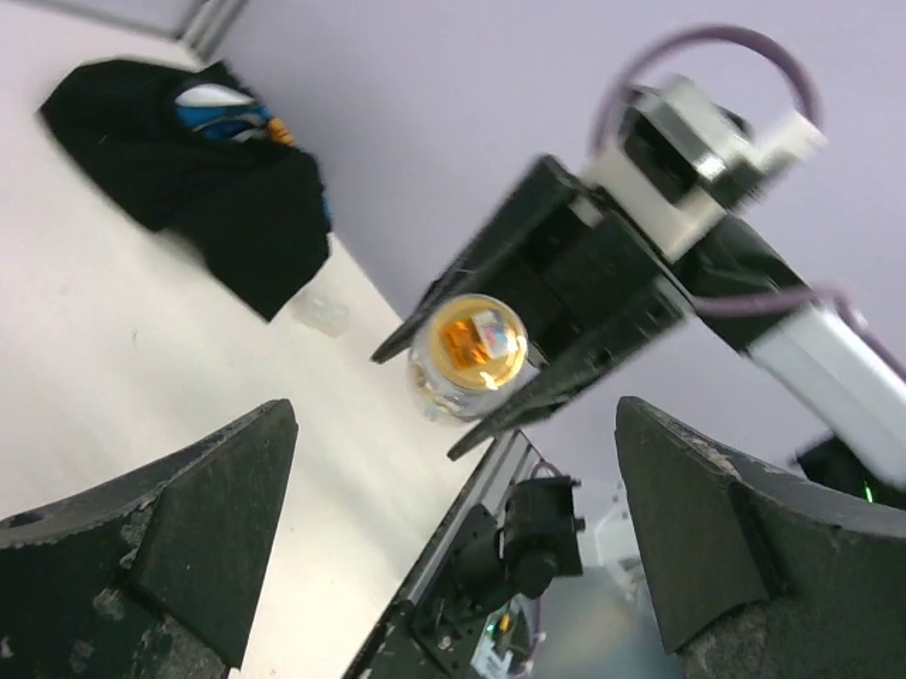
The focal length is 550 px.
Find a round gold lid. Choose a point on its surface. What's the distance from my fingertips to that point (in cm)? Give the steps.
Where the fingertips would meet: at (452, 409), depth ≈ 14.9 cm
Round gold lid: at (476, 335), depth ≈ 21.0 cm
Forward = object depth - fingertip depth = 21.0 - 14.9 = 6.1 cm
Right of the fingertips ≈ 0.8 cm
Down from the fingertips ≈ -2.0 cm
Straight-line distance = √(forward² + right² + down²) = √(6.1² + 0.8² + (-2.0)²) = 6.5 cm
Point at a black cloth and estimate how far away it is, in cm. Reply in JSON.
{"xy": [247, 201], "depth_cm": 54.7}
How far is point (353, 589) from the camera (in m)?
0.457
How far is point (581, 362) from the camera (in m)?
0.249
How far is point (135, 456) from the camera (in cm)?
38.7
